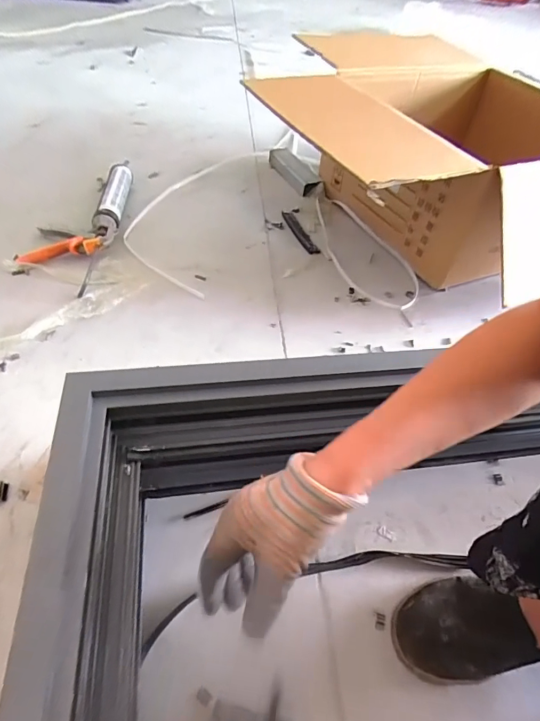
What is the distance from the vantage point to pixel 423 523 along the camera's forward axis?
0.561 m

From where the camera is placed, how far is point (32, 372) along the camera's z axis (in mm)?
667

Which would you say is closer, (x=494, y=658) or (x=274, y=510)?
(x=274, y=510)

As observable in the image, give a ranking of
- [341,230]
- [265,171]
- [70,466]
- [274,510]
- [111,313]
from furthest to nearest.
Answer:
[265,171], [341,230], [111,313], [70,466], [274,510]

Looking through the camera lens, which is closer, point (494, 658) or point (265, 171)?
point (494, 658)

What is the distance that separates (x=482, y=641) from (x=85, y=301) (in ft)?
2.530

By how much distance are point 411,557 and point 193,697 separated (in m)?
0.287

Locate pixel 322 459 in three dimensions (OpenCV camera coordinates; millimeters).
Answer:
(39, 75, 314)

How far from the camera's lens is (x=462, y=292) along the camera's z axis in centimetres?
91.7

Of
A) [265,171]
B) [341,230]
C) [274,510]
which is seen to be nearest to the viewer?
[274,510]

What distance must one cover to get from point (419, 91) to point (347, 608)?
47.31 inches

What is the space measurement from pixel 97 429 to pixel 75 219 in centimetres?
76.1

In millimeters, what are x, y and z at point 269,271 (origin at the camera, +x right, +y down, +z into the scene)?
(-1, -184, 882)

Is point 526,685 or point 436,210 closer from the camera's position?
point 526,685

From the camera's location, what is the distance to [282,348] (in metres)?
0.763

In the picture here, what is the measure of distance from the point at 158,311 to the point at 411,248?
550mm

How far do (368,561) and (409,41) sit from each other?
143.2 centimetres

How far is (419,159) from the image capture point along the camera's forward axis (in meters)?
0.877

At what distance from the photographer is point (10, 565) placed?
1.585ft

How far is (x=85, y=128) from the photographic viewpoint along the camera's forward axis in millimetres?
1227

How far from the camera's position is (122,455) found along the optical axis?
0.419m

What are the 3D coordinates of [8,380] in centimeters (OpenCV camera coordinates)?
(-41.1, 3.2, 66.2)

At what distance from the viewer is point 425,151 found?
0.855 meters
